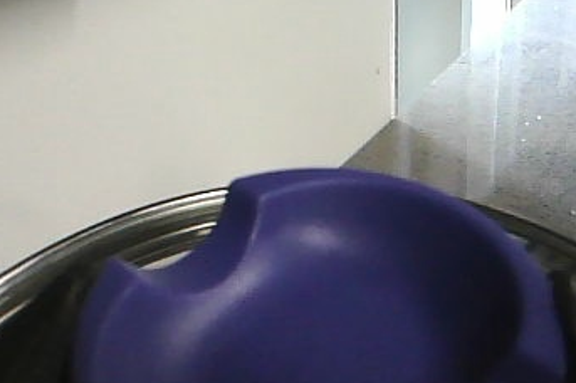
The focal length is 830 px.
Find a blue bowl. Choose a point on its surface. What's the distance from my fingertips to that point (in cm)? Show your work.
Where the fingertips would meet: pixel (310, 328), depth ≈ 11.6 cm
Blue bowl: pixel (348, 360), depth ≈ 10.6 cm
Forward = object depth - fingertip depth = 10.6 - 11.6 = -1.0 cm
Right of the fingertips ≈ 0.5 cm
Down from the fingertips ≈ 0.1 cm
Straight-line distance = √(forward² + right² + down²) = √((-1.0)² + 0.5² + 0.1²) = 1.1 cm
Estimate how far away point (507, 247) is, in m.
0.110
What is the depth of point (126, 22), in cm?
48.4
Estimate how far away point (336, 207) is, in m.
0.121
